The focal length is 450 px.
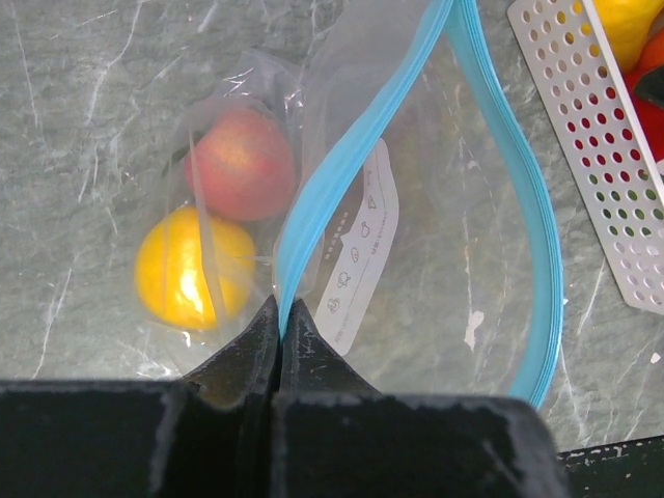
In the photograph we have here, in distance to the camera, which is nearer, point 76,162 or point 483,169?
point 76,162

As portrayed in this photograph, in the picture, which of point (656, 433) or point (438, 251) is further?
point (656, 433)

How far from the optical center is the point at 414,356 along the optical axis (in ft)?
1.200

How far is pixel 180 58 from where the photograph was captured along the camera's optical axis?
1.034ft

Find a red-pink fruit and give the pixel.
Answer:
(242,163)

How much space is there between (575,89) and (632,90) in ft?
0.116

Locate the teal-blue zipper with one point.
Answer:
(356, 145)

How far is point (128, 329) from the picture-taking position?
322mm

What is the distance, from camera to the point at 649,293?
0.358 metres

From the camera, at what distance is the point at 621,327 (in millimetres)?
400

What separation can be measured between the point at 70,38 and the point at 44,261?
0.517 feet

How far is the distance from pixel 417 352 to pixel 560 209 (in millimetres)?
169

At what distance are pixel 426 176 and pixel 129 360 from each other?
0.267 metres

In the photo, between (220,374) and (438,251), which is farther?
(438,251)

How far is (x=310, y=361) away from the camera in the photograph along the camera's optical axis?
0.090m

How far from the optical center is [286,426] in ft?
0.106

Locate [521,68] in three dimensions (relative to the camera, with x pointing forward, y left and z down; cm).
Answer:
(36.5, -15.1, -14.4)

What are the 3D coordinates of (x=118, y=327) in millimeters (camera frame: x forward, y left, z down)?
(320, 157, 58)

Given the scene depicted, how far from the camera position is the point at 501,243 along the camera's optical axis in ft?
1.224
